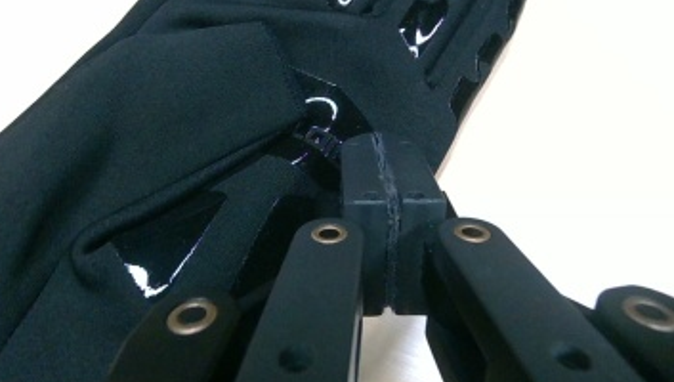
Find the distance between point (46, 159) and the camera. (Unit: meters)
0.115 m

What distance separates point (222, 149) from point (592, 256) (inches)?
4.5 in

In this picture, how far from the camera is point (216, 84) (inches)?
5.1 in

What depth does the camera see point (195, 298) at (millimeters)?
65 mm

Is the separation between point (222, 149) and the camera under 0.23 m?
yes

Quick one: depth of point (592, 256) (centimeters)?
12.2 cm

